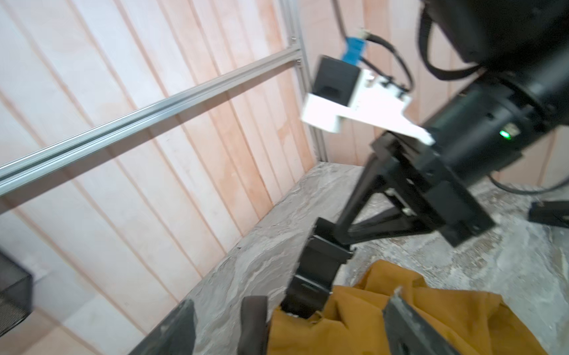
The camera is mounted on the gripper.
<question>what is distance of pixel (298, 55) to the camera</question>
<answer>~66.8 centimeters</answer>
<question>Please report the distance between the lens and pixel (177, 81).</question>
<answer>~47.0 centimeters</answer>
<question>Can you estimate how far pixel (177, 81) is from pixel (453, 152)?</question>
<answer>~49.6 centimeters</answer>
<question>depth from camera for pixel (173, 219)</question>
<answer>~49.3 centimeters</answer>
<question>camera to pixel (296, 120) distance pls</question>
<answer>~73.2 centimeters</answer>
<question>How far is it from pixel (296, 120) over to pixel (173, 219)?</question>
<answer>~45.1 centimeters</answer>
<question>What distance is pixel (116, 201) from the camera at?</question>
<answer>~41.5 centimeters</answer>
